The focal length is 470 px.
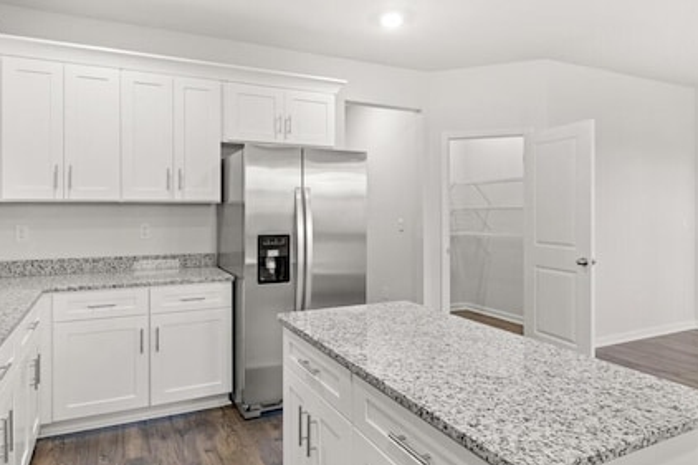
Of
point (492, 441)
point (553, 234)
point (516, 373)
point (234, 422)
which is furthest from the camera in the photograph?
point (553, 234)

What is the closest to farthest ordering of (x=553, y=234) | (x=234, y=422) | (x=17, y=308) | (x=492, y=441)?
(x=492, y=441), (x=17, y=308), (x=234, y=422), (x=553, y=234)

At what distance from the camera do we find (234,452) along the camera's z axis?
8.81 ft

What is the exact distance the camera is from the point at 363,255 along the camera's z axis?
3542 mm

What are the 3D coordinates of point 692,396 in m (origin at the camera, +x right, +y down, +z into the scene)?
(0.87, 0.41, 1.30)

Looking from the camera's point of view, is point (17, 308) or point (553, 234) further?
point (553, 234)

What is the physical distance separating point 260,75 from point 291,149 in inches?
29.0

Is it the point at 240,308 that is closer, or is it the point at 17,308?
the point at 17,308

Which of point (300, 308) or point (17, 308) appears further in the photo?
point (300, 308)

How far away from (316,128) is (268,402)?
210 cm

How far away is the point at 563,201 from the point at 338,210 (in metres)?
2.00

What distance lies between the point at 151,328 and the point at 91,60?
1.79 metres

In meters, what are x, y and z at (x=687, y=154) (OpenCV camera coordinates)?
(3.76, -0.89, 5.57)

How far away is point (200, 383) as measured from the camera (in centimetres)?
311

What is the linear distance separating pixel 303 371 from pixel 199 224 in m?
2.10

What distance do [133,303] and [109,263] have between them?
62 cm

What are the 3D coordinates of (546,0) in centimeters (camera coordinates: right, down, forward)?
(130, -154, 316)

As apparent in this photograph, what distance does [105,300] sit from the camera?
2791 mm

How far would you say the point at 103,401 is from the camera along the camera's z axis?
281cm

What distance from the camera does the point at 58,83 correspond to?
111 inches

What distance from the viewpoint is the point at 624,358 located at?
4.55 meters

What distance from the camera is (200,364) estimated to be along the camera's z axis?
3106 mm

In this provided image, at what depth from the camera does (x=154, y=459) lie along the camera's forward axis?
2.58 m
